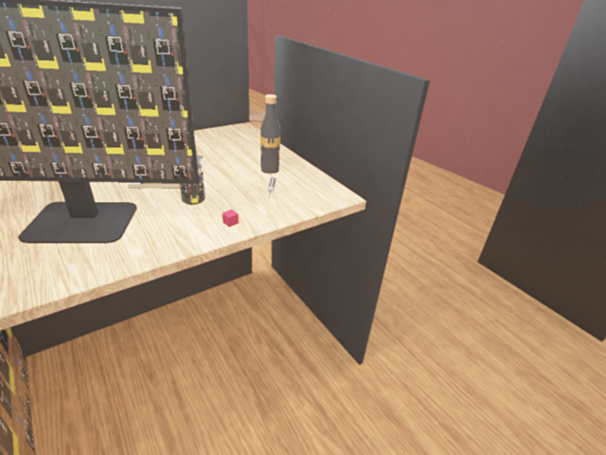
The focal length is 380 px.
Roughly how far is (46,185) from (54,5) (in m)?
0.547

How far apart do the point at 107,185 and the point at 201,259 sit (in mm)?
433

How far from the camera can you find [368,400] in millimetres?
1476

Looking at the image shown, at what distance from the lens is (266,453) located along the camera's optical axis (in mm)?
1292

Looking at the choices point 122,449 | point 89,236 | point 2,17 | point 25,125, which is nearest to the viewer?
point 2,17

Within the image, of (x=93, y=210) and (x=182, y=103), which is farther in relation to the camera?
(x=93, y=210)

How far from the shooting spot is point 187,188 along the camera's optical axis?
0.972 m

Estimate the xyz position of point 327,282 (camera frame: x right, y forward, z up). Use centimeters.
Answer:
(10.4, 163.9, -23.6)

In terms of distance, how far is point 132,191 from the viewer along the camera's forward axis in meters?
1.046

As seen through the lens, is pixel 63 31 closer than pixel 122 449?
Yes

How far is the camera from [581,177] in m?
1.671

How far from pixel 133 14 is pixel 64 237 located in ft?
1.611

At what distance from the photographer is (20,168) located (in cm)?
81.9

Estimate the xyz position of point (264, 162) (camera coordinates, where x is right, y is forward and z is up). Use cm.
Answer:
(-11.8, 116.9, 20.0)

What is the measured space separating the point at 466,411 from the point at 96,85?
1.601 meters

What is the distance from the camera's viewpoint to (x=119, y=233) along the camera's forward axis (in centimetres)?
86.8

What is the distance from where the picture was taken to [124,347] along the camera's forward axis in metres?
1.609
